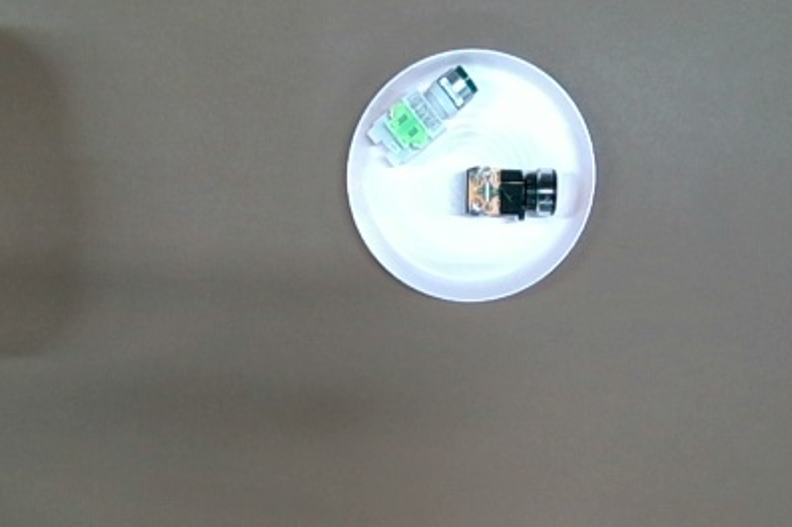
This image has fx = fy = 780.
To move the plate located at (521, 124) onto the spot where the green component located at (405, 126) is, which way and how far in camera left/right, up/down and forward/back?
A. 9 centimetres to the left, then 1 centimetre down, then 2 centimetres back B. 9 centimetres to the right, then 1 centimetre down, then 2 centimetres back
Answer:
A. 9 centimetres to the left, then 1 centimetre down, then 2 centimetres back
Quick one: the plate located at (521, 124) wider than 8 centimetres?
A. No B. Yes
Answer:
B. Yes
